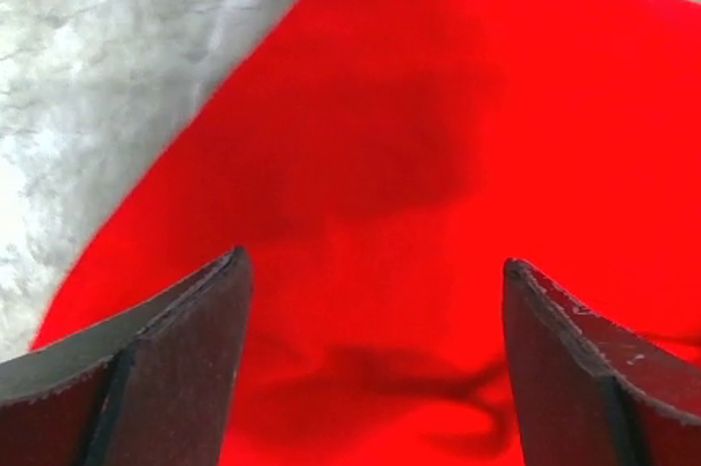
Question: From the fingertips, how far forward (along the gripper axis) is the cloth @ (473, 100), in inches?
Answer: 2.5 in

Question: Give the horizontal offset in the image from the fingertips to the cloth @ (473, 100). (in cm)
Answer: Right 2.7 cm

